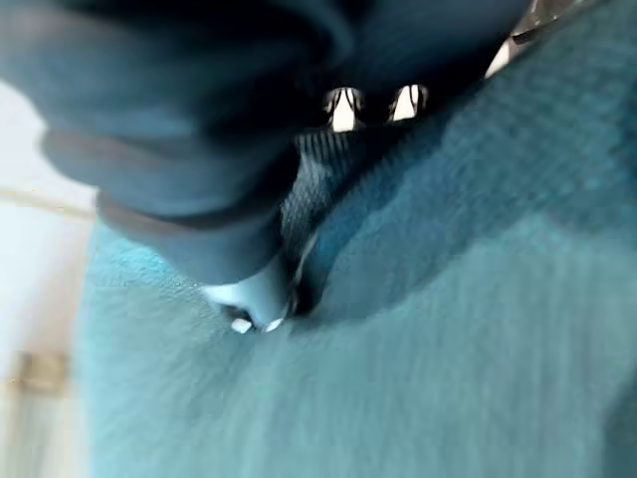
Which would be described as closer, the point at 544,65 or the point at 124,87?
the point at 124,87

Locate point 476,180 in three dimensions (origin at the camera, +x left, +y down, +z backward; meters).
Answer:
(-0.039, -0.017, -0.071)

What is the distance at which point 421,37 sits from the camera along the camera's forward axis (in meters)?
0.067

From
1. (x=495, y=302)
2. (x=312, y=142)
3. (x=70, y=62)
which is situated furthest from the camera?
(x=312, y=142)

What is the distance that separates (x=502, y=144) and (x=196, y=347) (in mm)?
98

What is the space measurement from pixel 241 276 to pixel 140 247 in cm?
6.1

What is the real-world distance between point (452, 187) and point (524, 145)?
1.6 centimetres

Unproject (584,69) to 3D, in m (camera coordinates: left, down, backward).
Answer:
(-0.057, -0.038, -0.063)

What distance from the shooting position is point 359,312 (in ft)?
0.243

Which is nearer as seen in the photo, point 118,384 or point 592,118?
point 592,118

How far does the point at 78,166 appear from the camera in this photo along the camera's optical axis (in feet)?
0.178

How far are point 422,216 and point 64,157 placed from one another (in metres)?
0.073

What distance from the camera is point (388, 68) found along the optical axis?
0.243 feet

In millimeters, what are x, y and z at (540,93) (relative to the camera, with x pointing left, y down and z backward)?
(-51, -35, -68)

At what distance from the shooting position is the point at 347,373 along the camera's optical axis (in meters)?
0.066

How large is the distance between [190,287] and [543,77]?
112 mm

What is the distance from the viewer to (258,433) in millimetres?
72

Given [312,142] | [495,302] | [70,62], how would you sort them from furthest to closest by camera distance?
[312,142], [495,302], [70,62]

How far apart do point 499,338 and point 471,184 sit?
0.035m

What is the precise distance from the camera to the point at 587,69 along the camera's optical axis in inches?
2.46

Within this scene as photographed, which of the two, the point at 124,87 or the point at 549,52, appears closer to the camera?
the point at 124,87

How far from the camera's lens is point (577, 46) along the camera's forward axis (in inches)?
2.50

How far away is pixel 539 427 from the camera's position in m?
0.051
